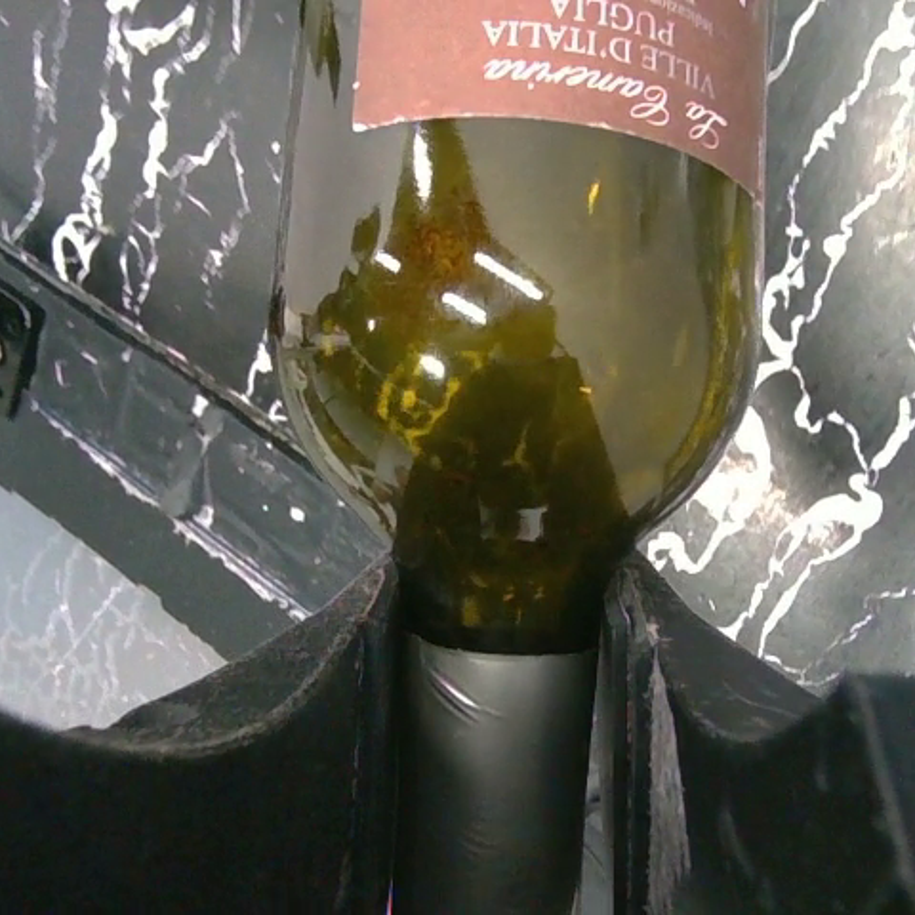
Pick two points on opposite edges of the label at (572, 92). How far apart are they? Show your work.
True size ~ 5.5 cm
Endpoints: (356, 87), (763, 98)
Size in the image = sqrt((763 - 356)**2 + (98 - 87)**2) = 407 px
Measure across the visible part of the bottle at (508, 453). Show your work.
True size ~ 5.8 cm
Endpoints: (304, 448), (716, 459)
Size in the image = sqrt((716 - 304)**2 + (459 - 448)**2) = 412 px
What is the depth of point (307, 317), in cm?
10.7
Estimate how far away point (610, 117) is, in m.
0.10
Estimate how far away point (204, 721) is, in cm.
7.1
